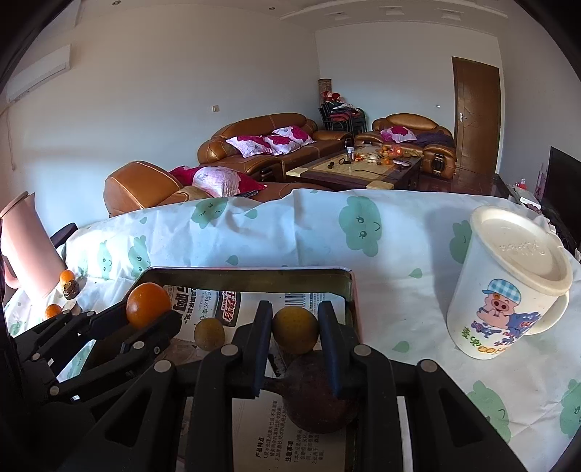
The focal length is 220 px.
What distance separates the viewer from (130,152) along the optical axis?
5.503 feet

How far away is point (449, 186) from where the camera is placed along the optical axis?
7.712ft

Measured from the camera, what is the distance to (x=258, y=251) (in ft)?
0.727

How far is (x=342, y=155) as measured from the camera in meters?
1.829

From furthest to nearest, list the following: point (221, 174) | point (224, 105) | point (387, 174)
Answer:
point (224, 105) > point (387, 174) > point (221, 174)

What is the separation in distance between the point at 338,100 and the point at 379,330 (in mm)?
4369

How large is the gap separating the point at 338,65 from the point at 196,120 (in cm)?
299.0

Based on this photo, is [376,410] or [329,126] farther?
[329,126]

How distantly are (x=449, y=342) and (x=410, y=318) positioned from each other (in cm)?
4.3

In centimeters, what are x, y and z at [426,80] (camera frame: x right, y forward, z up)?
(225.9, 242.8, 288.7)

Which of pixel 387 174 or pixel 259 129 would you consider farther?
pixel 259 129

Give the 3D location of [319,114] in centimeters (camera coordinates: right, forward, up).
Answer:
(50.5, 373.0, 263.7)

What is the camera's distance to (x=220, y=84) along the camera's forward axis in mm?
2156

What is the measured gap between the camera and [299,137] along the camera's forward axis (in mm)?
2696

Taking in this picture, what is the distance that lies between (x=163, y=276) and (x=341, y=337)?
0.189 m

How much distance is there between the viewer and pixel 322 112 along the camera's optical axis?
350.7 centimetres

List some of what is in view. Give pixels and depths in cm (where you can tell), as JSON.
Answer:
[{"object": "pink jug", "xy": [25, 247]}, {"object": "small yellow fruit", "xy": [209, 334], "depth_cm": 15.7}, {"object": "lidded cartoon mug", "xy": [508, 283]}, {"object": "small yellow-brown fruit", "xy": [295, 330], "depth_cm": 10.7}, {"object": "brown fruit", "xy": [316, 392], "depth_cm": 9.1}]

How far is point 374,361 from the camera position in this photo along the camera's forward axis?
2.67 inches
